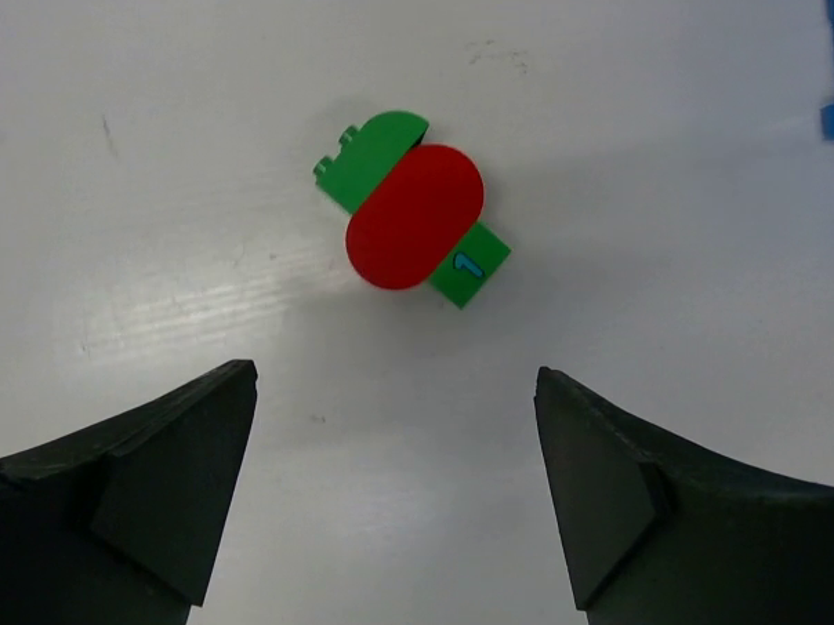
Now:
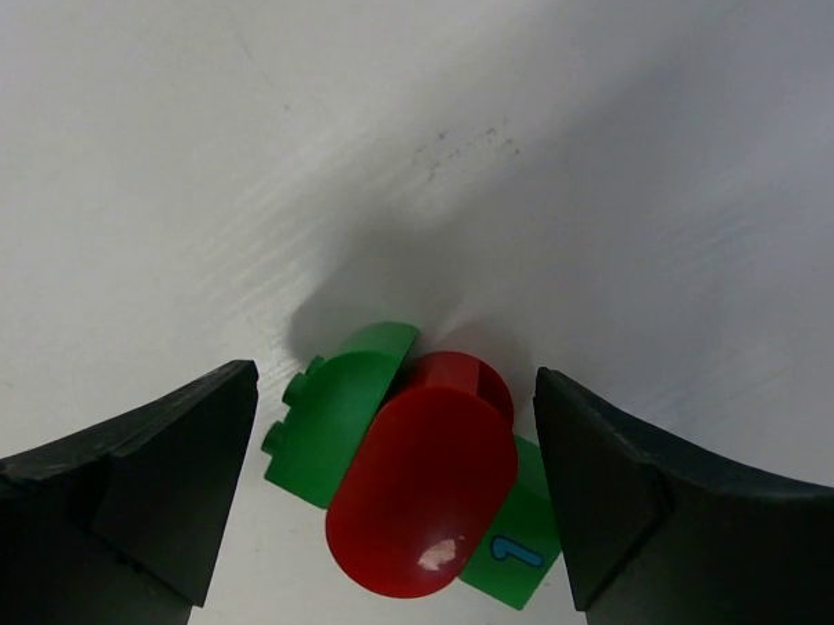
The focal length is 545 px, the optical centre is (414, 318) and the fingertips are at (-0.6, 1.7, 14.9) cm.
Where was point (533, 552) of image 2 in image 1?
[478, 266]
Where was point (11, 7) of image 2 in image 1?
out of view
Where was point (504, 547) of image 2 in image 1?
[462, 260]
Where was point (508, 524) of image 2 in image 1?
[468, 245]
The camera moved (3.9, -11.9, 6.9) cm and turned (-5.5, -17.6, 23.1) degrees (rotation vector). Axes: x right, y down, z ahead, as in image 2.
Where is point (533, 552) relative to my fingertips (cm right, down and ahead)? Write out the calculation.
Same point in image 1: (478, 266)
Lens distortion: small
With the camera's turn undone = (478, 266) rotated by (5.5, 17.6, -23.1) degrees = (617, 148)
Disparity in y = 148 - 552 = -404 px
Pixels from centre = 148 - 318 = -170 px
Depth = (focal length · move down - pixels from centre · move ahead) / disparity = (545 · (-11.9) - (-170) · 6.9) / (-404) = (-6485.5 - (-1173)) / (-404) = -5312.5 / (-404) = 13.1 cm
Right of the camera = (x - centre x) · depth / focal length = (533 - 414) · 13.1 / 545 = 2.9 cm
Down from the camera = (y - centre y) · depth / focal length = (552 - 318) · 13.1 / 545 = 5.6 cm
Offset = (right, down, depth) - fingertips = (2.9, 5.6, 13.1) - (-0.6, 1.7, 14.9) = (3.5, 3.9, -1.8) cm
Would closing now pinch that exact spot? maybe
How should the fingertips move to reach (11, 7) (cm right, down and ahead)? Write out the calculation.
Same point in image 1: out of view, so can't triangulate
Depth by eye ≈ 15.9 cm
Right of the camera ≈ -11.9 cm
Down from the camera ≈ -9.2 cm
Offset = (right, down, depth) - fingertips = (-11.9, -9.2, 15.9) - (-0.6, 1.7, 14.9) = (-11.3, -10.9, 1.0) cm
Would closing now pinch that exact spot? no
